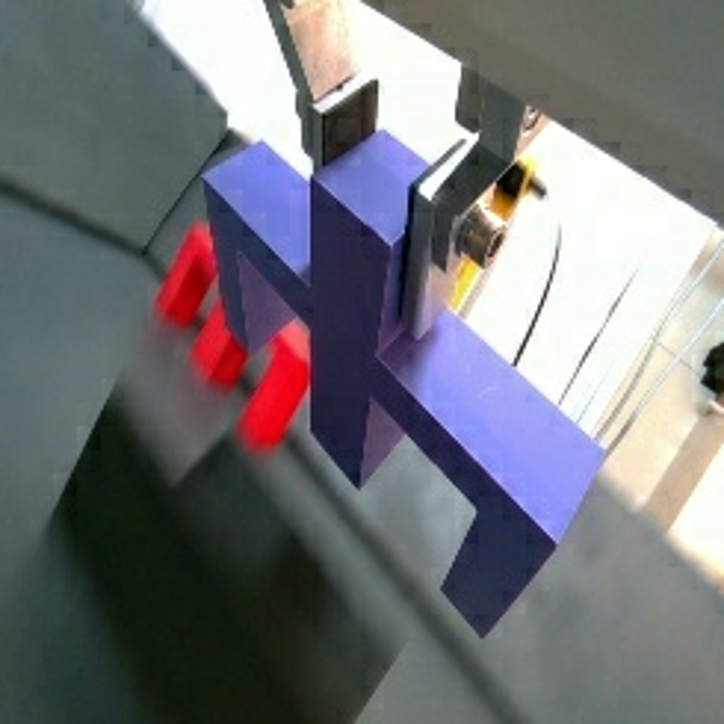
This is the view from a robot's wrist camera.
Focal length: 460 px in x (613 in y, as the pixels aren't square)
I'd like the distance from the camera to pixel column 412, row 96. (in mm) around 618 mm
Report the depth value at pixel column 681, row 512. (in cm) around 364.3 cm
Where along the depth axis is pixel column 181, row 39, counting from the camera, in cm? around 73.8 cm
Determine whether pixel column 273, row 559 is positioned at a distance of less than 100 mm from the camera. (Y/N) N
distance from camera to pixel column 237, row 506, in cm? around 18.5 cm
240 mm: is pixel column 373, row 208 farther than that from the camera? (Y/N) N
